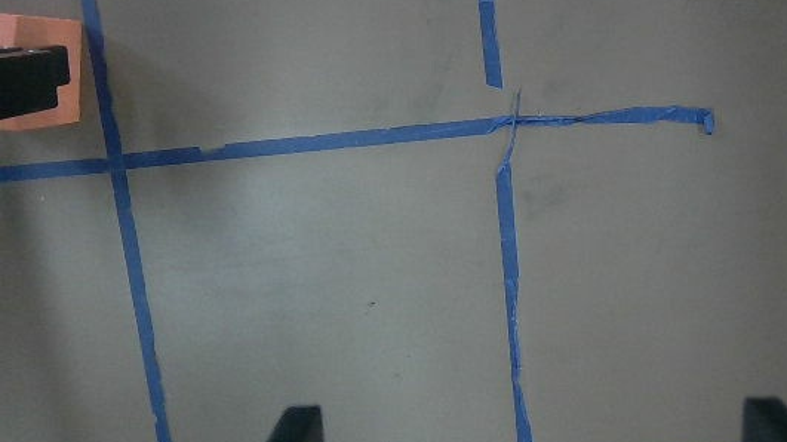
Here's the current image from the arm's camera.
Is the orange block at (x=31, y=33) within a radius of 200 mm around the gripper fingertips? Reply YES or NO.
NO

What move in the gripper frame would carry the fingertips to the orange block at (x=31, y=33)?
259 mm left, 110 mm up, 226 mm forward

